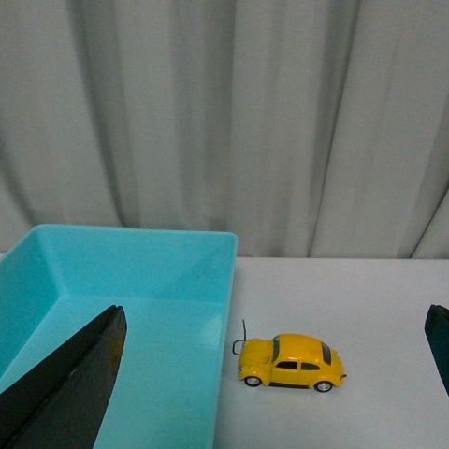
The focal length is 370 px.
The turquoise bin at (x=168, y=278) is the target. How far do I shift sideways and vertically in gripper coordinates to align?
left by 9.2 cm, down by 21.6 cm
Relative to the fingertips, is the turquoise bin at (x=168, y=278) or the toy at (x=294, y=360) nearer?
the toy
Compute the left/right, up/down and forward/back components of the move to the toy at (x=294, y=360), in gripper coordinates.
right by 4.7 cm, down by 21.7 cm, forward by 16.8 cm
